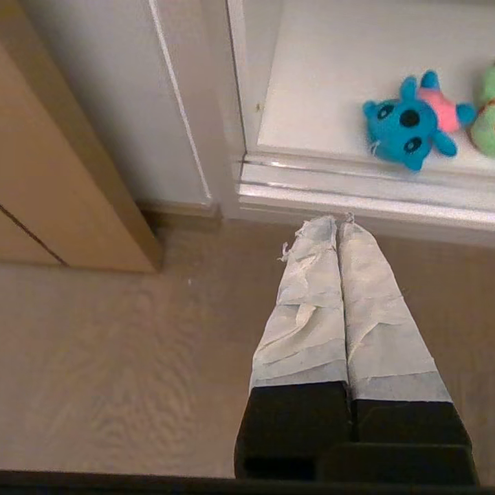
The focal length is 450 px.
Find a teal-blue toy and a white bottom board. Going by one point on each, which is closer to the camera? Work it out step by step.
Teal-blue toy: pixel (413, 121), depth ≈ 69.2 cm
White bottom board: pixel (355, 43), depth ≈ 85.4 cm
Compare the depths: 69.2 < 85.4
Closer to the camera: teal-blue toy
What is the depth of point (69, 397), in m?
0.645
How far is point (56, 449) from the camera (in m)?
0.615
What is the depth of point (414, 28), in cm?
87.3
